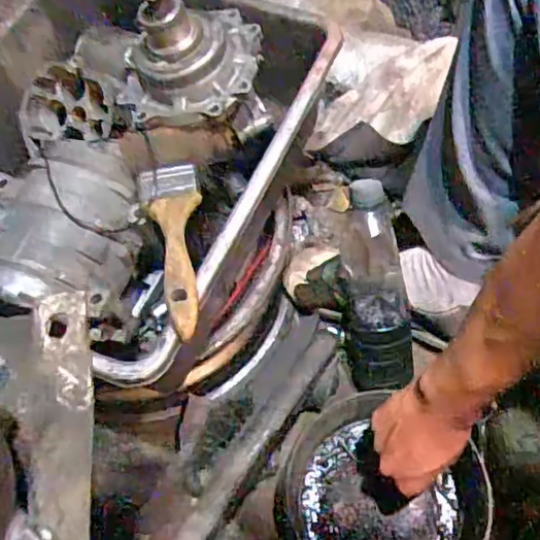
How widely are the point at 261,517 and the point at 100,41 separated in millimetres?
505

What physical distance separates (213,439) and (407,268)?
27.4 centimetres

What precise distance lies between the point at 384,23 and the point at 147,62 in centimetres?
57.7

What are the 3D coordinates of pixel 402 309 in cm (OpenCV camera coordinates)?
(13.7, 4.1, 60.1)

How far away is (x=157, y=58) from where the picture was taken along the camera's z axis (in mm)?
492

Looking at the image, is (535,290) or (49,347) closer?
(49,347)

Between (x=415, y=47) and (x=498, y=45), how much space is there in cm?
36.5

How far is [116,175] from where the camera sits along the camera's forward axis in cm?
50.5

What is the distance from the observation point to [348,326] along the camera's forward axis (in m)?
0.616

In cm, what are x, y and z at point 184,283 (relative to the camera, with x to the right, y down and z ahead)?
(-5.9, 1.0, 43.1)

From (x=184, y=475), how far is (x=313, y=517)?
0.462 feet

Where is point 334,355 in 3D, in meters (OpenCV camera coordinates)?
(0.069, 0.090, 0.624)

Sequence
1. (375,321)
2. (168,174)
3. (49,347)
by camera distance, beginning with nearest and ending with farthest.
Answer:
(49,347)
(168,174)
(375,321)

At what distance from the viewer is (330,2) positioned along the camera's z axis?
956 mm

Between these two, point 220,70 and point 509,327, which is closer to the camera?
point 509,327

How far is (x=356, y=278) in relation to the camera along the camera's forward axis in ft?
1.959

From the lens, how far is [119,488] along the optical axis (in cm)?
63.6

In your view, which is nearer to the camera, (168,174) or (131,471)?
(168,174)

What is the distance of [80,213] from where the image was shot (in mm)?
479

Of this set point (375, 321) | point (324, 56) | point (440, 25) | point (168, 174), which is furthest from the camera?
point (440, 25)

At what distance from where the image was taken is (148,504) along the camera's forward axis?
0.624 m

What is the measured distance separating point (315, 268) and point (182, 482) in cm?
28.4

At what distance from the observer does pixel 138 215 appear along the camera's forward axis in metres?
0.487
